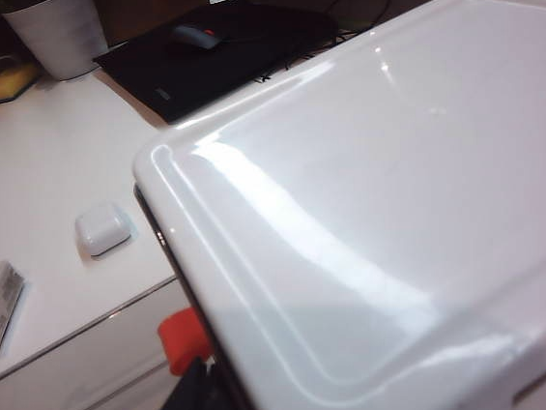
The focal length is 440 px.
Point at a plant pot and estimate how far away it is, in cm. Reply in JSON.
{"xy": [59, 28], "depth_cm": 76.6}
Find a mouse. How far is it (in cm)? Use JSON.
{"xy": [194, 35], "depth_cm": 64.5}
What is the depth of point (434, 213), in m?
0.095
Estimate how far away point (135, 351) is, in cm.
29.0
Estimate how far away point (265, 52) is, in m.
0.584
